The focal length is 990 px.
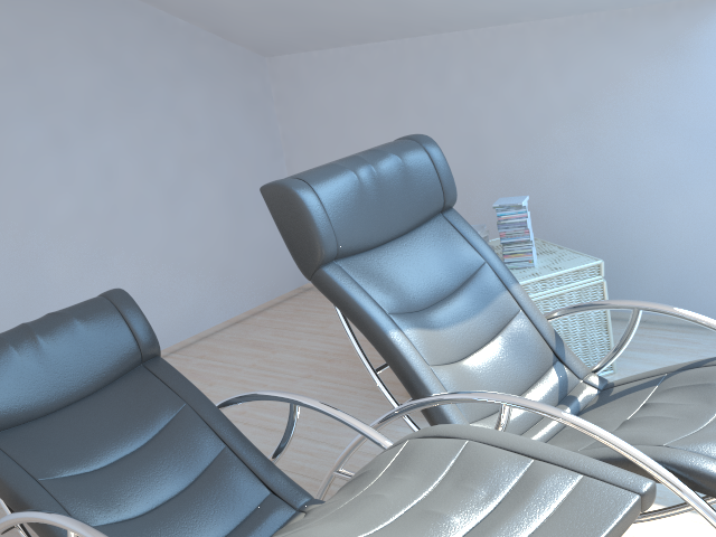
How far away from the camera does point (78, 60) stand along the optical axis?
5071 millimetres

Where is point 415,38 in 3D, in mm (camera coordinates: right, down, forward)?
(307, -1226, 5241)

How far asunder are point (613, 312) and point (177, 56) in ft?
9.02

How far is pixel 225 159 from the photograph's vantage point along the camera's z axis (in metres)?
5.84

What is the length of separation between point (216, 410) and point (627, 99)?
99.9 inches

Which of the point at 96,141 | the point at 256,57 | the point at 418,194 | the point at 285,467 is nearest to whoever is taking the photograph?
the point at 418,194

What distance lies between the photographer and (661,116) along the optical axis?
4.48 m

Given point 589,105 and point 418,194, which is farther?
point 589,105

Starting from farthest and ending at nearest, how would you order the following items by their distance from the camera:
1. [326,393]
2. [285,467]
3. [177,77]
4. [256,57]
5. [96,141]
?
[256,57] > [177,77] > [96,141] > [326,393] > [285,467]

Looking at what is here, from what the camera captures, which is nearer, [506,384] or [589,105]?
[506,384]

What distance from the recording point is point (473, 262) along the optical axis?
11.1ft

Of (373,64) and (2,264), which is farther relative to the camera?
(373,64)

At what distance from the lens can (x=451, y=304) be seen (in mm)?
3254

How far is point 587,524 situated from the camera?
1.99 m

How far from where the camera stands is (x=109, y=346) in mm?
3167

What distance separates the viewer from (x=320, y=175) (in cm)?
312

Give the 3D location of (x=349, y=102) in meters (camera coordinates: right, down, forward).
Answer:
(-0.05, -0.96, 5.69)

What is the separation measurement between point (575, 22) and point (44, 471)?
3.14 m

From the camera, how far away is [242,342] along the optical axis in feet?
18.4

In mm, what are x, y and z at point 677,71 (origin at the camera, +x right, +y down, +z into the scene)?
(1405, -870, 4366)

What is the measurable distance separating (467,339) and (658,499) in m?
0.84

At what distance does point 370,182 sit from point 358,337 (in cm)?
223

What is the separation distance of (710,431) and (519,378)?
0.73 meters
